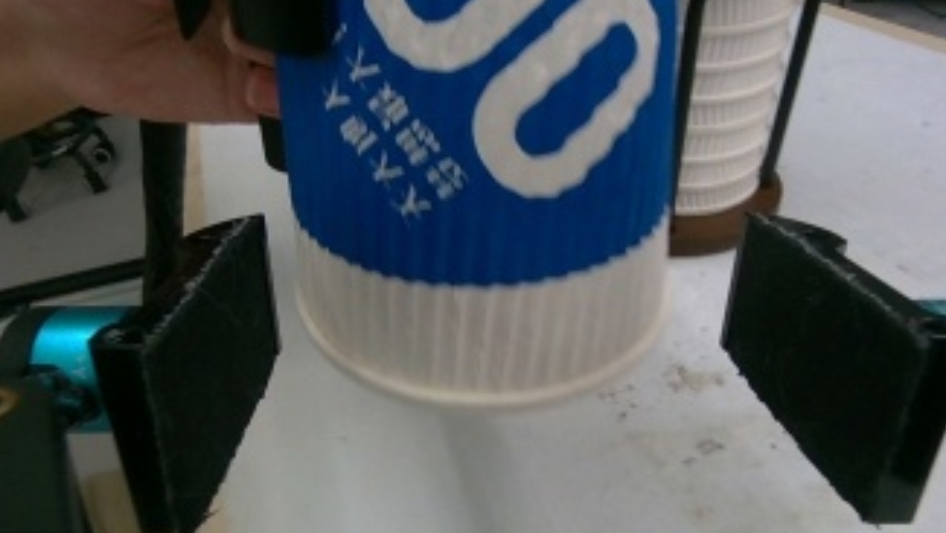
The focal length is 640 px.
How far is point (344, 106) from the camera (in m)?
0.083
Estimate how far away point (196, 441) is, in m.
0.081
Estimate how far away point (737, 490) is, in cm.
20.3
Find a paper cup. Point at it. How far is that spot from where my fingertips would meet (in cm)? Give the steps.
Where the fingertips would meet: pixel (501, 324), depth ~ 11.2 cm
Paper cup: pixel (478, 115), depth ~ 7.7 cm
Forward = object depth - fingertip depth = 7.7 - 11.2 = -3.5 cm
Right of the fingertips ~ -0.5 cm
Down from the fingertips ~ -2.8 cm
Distance = sqrt(forward**2 + right**2 + down**2) = sqrt((-3.5)**2 + (-0.5)**2 + (-2.8)**2) = 4.5 cm
